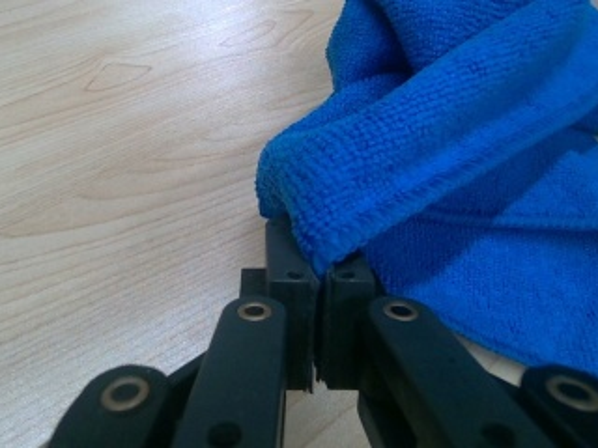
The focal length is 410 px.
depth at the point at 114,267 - 13.2 centimetres
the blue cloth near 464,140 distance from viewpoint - 9.7 centimetres
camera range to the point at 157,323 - 12.5 centimetres
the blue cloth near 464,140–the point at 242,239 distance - 8.1 centimetres
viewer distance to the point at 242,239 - 14.6 centimetres
